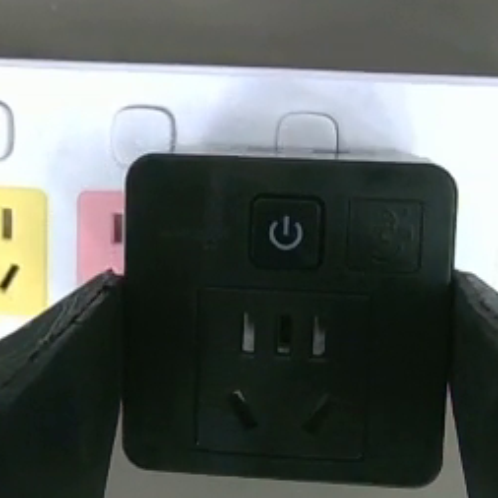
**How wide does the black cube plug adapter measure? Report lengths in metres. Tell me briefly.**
Something like 0.059 meters.

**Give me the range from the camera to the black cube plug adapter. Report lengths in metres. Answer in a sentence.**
I'd say 0.138 meters.

